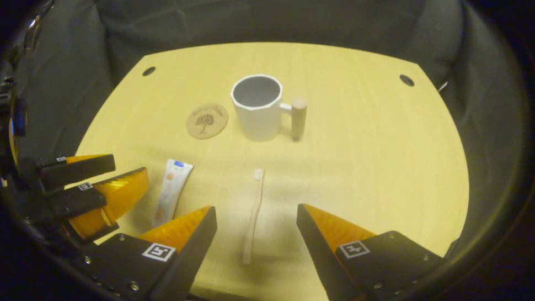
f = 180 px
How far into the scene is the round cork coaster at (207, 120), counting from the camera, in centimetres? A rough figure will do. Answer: I'd say 34 centimetres.
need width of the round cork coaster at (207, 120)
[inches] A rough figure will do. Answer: My estimate is 3 inches.
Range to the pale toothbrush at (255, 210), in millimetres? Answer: It's 243 millimetres away.
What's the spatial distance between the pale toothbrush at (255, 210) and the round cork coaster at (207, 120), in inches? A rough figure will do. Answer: Roughly 8 inches in a straight line.
